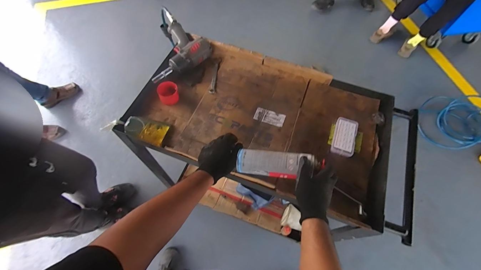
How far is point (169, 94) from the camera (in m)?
0.772
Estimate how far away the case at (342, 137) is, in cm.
73.3
